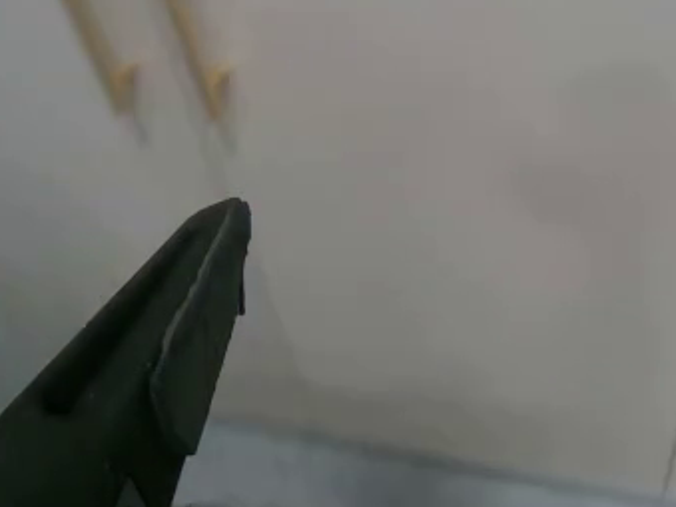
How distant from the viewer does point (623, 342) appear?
0.533 metres

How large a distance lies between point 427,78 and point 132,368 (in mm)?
361

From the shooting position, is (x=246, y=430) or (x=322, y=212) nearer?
(x=322, y=212)

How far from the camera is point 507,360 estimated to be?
1.990 ft

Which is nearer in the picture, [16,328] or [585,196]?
[585,196]

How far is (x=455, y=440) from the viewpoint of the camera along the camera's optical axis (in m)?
0.757

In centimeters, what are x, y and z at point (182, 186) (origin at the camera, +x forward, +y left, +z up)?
(58.1, 12.7, 5.7)

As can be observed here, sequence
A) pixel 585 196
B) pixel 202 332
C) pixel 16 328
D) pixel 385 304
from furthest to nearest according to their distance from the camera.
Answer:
pixel 16 328 > pixel 385 304 > pixel 585 196 > pixel 202 332

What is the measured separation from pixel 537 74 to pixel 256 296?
0.378 m

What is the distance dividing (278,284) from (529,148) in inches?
11.72

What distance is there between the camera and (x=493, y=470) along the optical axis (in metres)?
0.779

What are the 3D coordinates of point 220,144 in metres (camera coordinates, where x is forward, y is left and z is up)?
(0.528, 0.088, 0.084)

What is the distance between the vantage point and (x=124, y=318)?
0.334ft

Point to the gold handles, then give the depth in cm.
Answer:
[184, 10], 44.9 cm

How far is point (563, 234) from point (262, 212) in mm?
251

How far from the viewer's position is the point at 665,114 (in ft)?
1.230

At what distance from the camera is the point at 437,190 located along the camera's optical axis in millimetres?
484

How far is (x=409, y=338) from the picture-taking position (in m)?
0.635
